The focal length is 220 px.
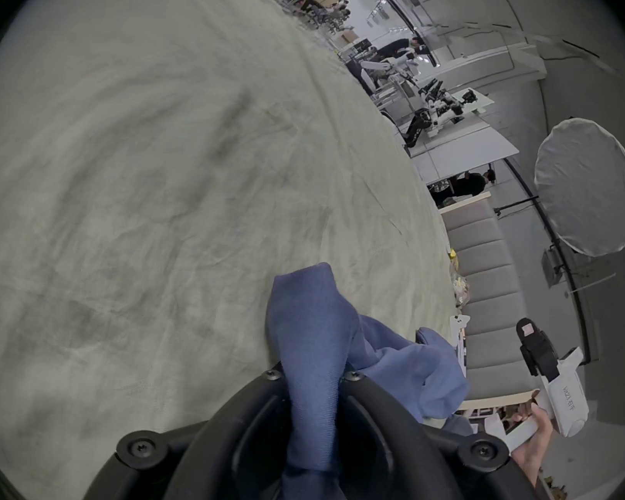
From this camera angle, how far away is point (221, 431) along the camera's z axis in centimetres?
4.7

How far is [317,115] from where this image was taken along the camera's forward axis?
0.242 meters

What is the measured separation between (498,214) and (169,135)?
4.841ft

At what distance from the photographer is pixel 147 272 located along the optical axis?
0.070 meters

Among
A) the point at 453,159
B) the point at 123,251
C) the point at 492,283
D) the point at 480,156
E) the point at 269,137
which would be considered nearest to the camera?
the point at 123,251

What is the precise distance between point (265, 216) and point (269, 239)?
0.046 feet

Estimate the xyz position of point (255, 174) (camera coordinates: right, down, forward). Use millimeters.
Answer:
(-35, -48, 131)

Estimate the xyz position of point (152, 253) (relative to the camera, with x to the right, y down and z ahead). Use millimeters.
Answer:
(-64, 0, 73)

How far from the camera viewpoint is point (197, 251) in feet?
0.292

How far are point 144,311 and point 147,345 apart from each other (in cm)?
1.3

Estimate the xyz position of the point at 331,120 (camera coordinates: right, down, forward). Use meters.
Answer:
(0.026, -0.178, 0.268)

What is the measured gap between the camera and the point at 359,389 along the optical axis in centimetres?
7.4

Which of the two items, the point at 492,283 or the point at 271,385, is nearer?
the point at 271,385

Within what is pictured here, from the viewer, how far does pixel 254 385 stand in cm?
7.6

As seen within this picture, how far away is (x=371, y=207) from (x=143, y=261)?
0.237 meters

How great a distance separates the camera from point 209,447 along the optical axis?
4.0 centimetres

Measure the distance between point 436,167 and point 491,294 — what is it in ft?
8.381

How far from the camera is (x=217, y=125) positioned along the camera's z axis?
0.396ft

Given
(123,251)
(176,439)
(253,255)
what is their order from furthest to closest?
1. (253,255)
2. (123,251)
3. (176,439)

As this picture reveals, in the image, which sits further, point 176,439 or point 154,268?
point 154,268

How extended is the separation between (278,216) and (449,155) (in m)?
3.527

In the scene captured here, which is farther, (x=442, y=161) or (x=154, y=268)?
(x=442, y=161)

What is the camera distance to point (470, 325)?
855 millimetres
